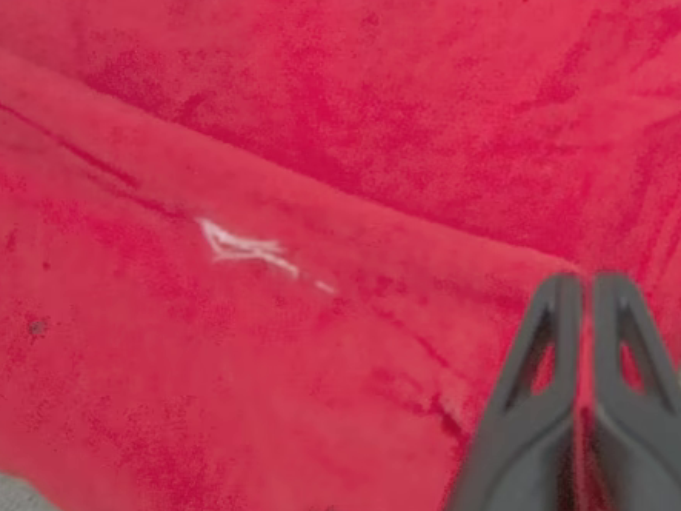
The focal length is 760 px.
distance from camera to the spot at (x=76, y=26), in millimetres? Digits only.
223
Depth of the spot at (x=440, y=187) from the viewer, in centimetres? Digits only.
17.8
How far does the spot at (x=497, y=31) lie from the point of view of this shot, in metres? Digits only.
0.191
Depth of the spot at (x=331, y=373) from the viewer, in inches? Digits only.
6.6
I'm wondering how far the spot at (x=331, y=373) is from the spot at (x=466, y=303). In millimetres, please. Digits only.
32
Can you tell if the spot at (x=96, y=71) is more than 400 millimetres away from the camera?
Nope.
